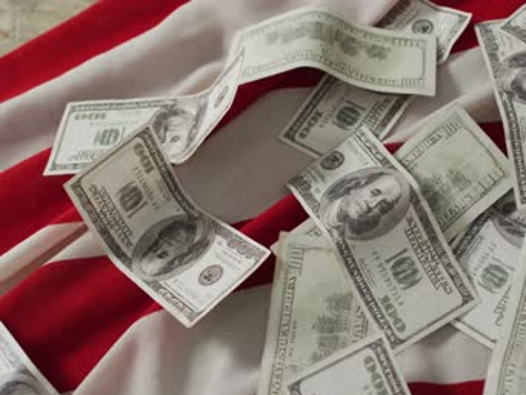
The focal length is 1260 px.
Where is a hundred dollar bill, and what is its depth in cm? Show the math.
Pixel: (385, 238)
Opposite edges: (331, 151), (437, 328)
Size in pixels = √((437 − 331)² + (328 − 151)²) = 206 px
True size ≈ 14.5 cm
Distance = focal length × true size / size in pixels = 1260 × 14.5 / 206 = 88.7 cm
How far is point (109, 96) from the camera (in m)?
0.977
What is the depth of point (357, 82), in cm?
95.6
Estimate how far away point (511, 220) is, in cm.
90.0
